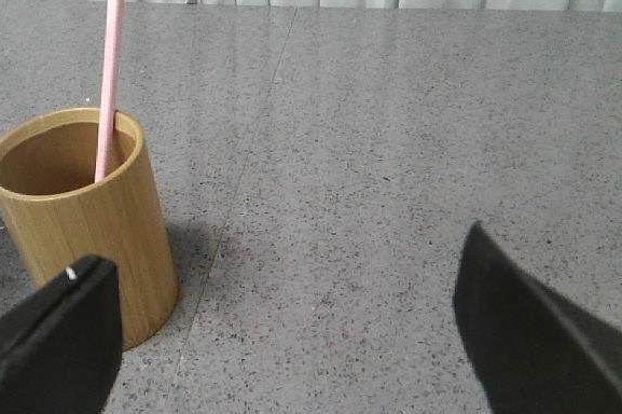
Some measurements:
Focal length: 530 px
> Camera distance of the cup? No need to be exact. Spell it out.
twenty-six centimetres
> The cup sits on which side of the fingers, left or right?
left
